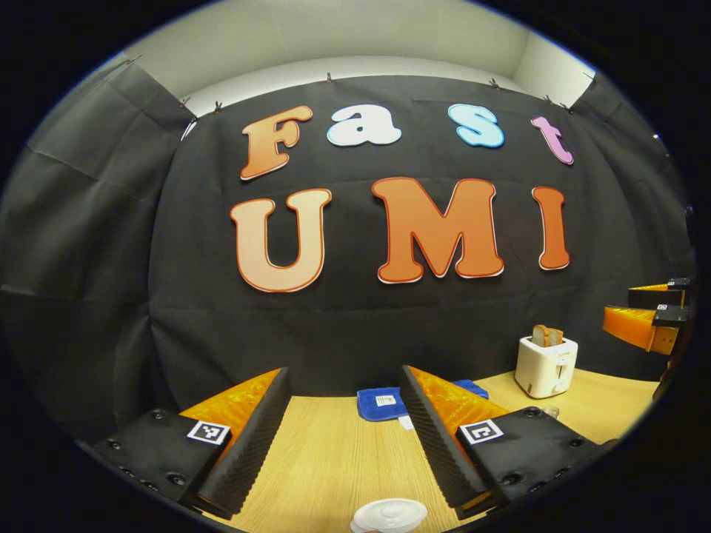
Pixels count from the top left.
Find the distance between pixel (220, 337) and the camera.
~61 cm
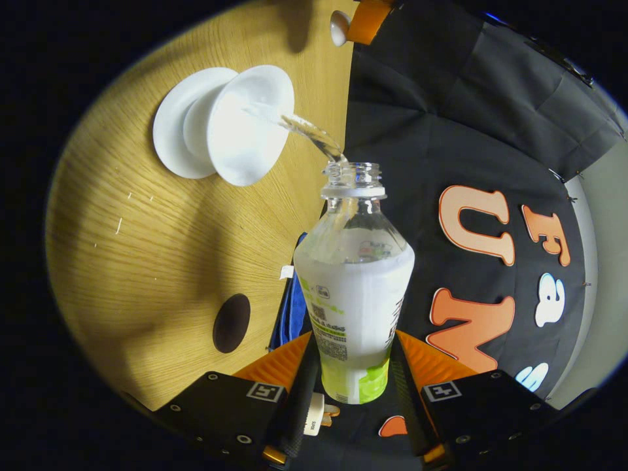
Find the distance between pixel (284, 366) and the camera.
~9 cm
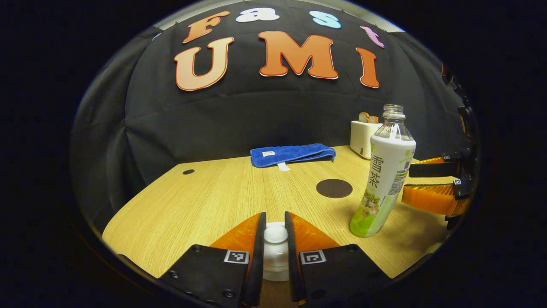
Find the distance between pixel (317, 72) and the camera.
~47 cm
